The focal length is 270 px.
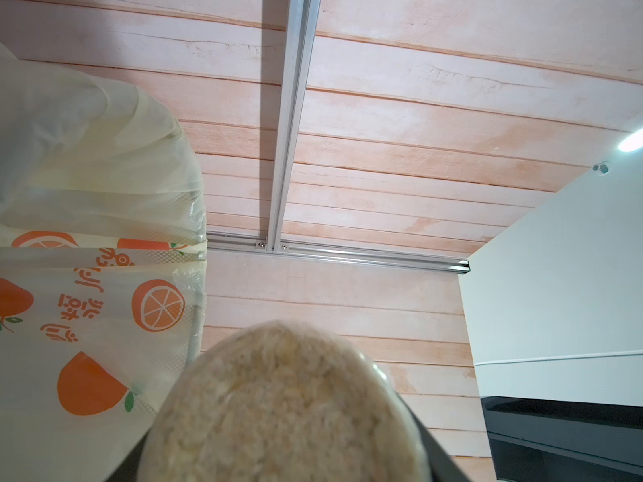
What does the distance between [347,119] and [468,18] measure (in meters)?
0.17

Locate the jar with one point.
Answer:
[282,408]

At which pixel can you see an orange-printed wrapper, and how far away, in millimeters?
[78,312], 228 millimeters

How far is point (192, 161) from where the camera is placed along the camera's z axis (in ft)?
0.67

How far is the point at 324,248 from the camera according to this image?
29.63 inches

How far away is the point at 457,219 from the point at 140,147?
26.67 inches

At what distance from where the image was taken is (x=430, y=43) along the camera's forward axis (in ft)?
1.15

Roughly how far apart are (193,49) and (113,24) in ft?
0.29

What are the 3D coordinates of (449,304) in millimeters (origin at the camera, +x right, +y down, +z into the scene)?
(357, 171, 810)

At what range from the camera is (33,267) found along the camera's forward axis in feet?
0.69

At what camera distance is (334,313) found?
719 mm

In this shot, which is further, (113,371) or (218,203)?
(218,203)

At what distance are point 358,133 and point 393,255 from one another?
0.43 meters

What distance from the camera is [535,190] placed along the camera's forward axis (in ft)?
1.98

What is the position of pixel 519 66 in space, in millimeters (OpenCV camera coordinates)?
(252, -210, 387)

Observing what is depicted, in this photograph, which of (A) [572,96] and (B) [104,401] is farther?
(A) [572,96]

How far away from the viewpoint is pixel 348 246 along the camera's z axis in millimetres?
773

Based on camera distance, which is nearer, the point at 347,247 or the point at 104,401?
the point at 104,401

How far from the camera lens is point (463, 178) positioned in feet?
1.84
